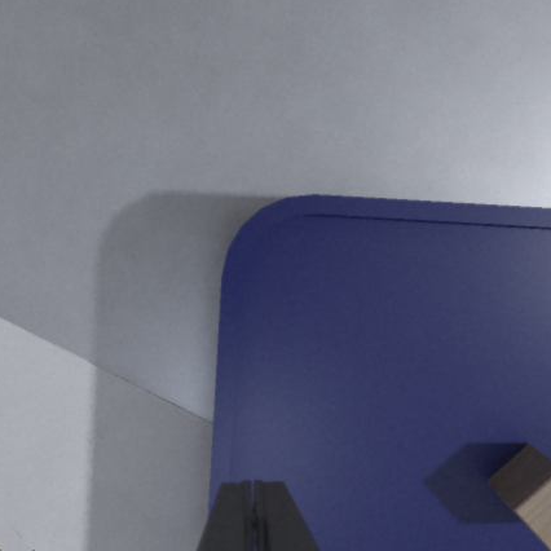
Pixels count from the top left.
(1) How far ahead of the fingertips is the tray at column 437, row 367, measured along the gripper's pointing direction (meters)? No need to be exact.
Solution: 0.12 meters.
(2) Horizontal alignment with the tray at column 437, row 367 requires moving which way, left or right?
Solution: Right.
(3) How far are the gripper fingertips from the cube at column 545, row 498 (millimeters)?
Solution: 159 millimeters.
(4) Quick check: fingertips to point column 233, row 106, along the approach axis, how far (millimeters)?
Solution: 124 millimeters.
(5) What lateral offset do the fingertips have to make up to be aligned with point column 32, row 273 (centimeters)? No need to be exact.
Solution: Left 9 centimeters.
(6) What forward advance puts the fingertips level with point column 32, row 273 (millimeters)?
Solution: 127 millimeters.
